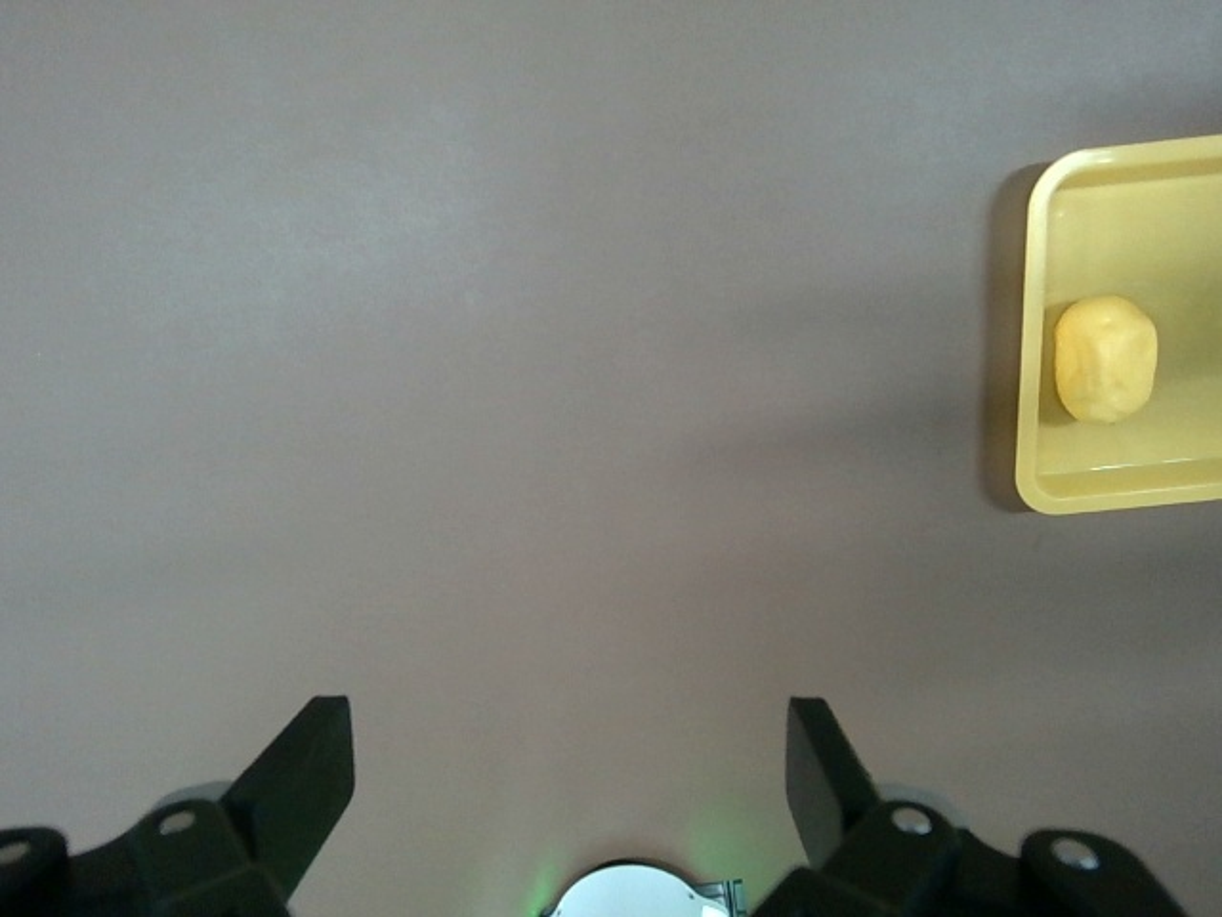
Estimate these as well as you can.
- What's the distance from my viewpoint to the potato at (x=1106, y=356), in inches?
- Around 20.0 inches.
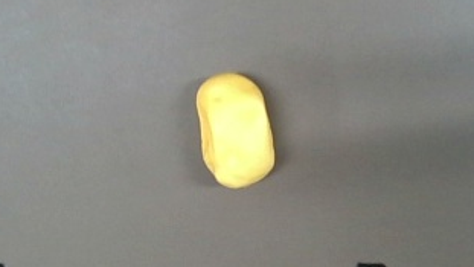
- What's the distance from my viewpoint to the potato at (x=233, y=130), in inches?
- Around 16.8 inches.
